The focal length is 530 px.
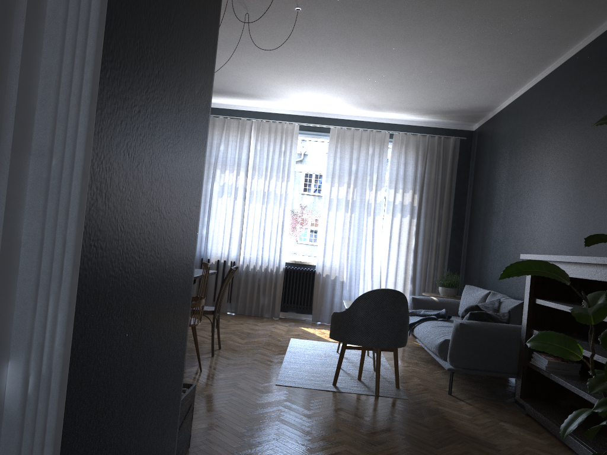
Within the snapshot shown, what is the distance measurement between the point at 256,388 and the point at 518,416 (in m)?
1.90

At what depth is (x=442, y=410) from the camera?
3724 mm

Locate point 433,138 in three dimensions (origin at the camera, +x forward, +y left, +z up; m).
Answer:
(7.40, -1.83, 1.37)

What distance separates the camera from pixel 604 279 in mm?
2936

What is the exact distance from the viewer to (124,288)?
1322mm

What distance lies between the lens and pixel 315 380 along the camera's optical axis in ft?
13.8

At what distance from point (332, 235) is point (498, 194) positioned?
2312 mm

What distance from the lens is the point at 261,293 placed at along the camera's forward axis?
7397 millimetres

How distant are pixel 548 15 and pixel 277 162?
13.6ft

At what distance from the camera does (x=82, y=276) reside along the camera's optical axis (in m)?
1.08

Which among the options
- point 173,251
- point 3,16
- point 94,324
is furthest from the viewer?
point 173,251

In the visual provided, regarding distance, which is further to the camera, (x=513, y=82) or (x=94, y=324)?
(x=513, y=82)

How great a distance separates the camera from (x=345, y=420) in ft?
10.9

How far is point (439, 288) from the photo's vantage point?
658cm

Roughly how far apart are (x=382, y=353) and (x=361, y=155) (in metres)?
3.00

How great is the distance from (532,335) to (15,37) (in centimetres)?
402

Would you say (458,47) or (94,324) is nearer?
(94,324)

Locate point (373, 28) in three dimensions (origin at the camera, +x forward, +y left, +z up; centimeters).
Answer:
(455, -60, 180)

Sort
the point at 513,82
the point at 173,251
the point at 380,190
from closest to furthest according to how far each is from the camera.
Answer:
the point at 173,251 < the point at 513,82 < the point at 380,190

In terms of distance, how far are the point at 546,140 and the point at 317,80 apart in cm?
261

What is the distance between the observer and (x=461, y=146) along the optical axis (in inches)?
297

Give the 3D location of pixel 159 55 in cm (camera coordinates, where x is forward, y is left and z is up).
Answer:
(141, 39, 48)

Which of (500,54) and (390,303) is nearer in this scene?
(390,303)
